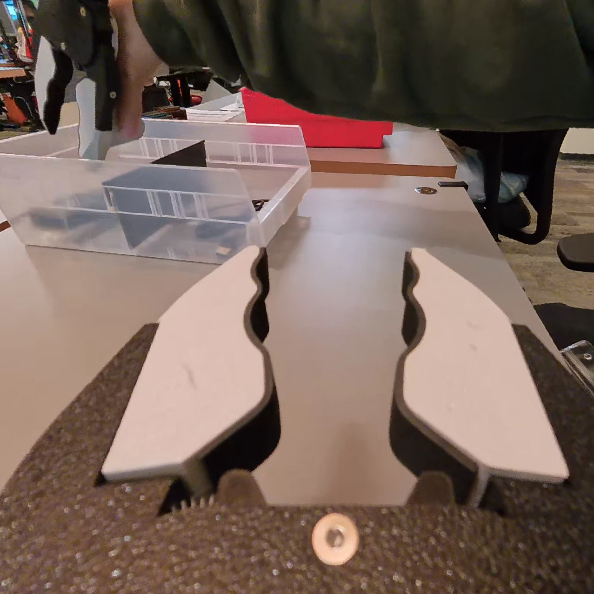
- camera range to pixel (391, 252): 0.401 metres
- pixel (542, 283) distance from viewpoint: 1.576 metres
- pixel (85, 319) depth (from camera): 0.328 metres
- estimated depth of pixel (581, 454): 0.059 metres
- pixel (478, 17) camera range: 0.252 metres
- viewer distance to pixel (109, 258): 0.413 metres
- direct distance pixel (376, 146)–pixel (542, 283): 1.289 metres
